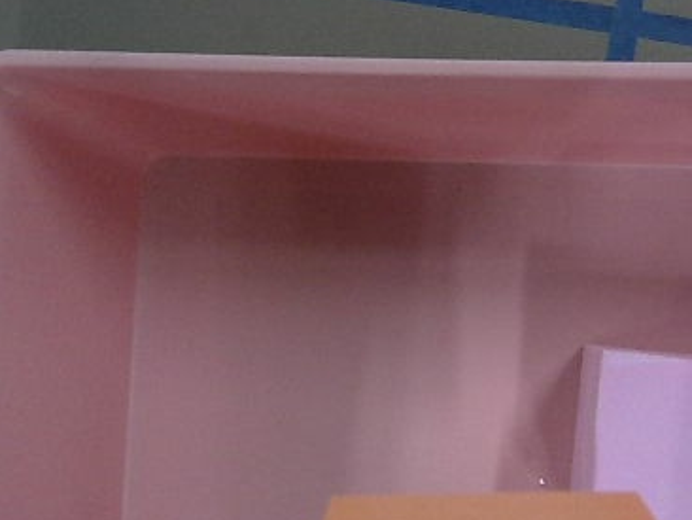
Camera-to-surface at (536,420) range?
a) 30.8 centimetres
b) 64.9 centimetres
a) 30.8 centimetres
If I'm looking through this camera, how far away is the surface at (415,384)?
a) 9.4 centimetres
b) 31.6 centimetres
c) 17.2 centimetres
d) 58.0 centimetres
b) 31.6 centimetres
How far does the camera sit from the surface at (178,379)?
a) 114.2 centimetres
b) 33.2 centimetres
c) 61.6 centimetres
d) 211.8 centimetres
b) 33.2 centimetres
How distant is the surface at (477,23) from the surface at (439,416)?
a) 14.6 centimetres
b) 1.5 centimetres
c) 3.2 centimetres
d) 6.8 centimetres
a) 14.6 centimetres
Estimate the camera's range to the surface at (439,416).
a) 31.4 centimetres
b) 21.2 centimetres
a) 31.4 centimetres
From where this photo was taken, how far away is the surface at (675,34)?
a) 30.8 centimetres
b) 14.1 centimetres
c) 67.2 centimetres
a) 30.8 centimetres
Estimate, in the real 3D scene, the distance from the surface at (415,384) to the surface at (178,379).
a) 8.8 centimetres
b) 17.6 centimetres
a) 8.8 centimetres
